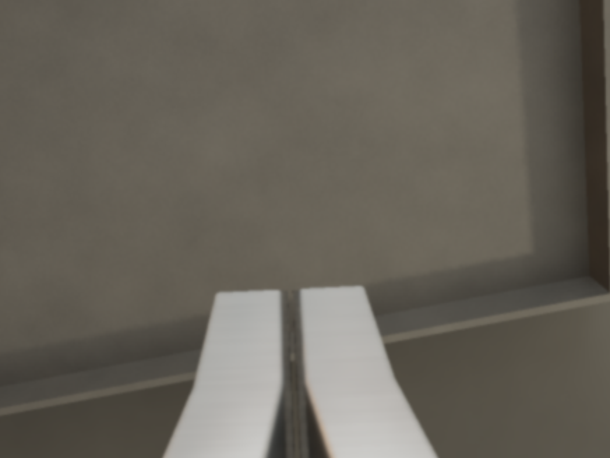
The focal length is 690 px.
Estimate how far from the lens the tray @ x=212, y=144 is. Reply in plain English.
Looks like 21.9 cm.
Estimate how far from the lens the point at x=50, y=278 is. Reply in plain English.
Looks like 23.0 cm.
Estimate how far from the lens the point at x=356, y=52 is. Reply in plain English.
Looks like 21.3 cm.
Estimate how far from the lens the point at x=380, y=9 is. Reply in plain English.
Looks like 21.0 cm.
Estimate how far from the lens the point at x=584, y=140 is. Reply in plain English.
Looks like 22.6 cm.
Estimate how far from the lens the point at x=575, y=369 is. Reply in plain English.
Looks like 25.5 cm.
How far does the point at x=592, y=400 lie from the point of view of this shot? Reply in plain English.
Its depth is about 26.0 cm.
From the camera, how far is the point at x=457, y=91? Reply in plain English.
That's 21.9 cm.
